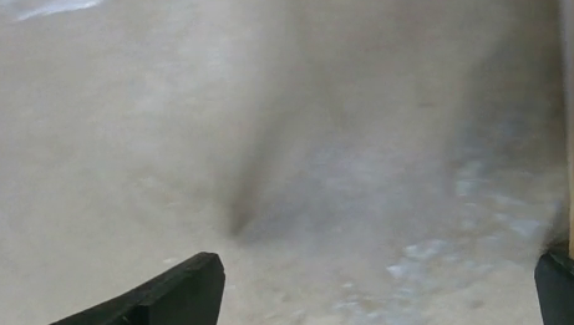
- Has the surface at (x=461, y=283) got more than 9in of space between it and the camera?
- no
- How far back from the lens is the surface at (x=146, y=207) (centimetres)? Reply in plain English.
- Along the camera's viewing axis, the surface at (x=146, y=207) is 16.3cm out.
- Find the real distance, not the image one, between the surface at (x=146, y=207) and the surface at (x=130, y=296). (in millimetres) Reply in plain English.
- As the crow flies, the surface at (x=146, y=207) to the surface at (x=130, y=296) is 51mm.
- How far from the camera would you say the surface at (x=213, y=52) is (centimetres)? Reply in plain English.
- Seen from the camera, the surface at (x=213, y=52) lies at a depth of 13.0cm.
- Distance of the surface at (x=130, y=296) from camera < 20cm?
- yes
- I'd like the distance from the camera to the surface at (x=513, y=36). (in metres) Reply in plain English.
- The surface at (x=513, y=36) lies at roughly 0.109m from the camera.
